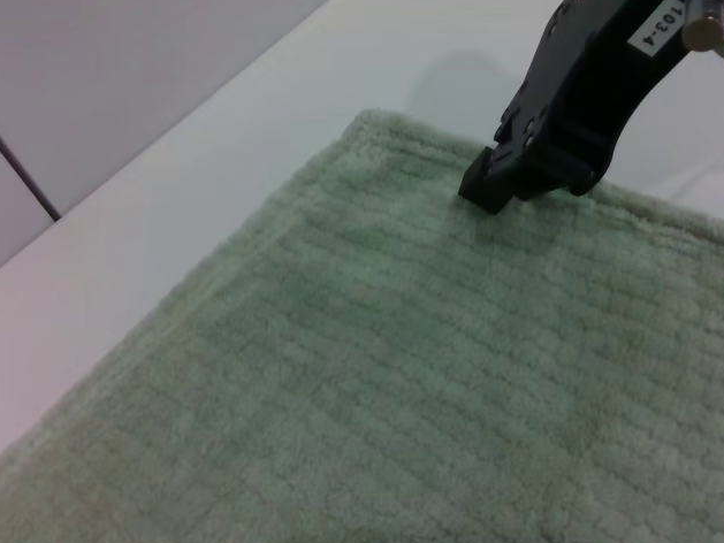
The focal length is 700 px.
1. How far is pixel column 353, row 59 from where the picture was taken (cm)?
40.4 centimetres
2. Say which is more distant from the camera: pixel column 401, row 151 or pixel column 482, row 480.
pixel column 401, row 151
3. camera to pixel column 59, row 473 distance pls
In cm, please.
25.9 centimetres
